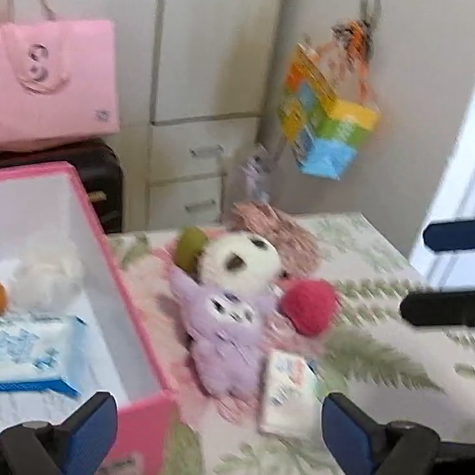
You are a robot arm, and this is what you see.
After turning the image 90 degrees counterclockwise, is the red pompom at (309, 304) below or above the purple plush doll?
above
Turning the image 90 degrees counterclockwise, in which half would the red pompom land, top or bottom?
top
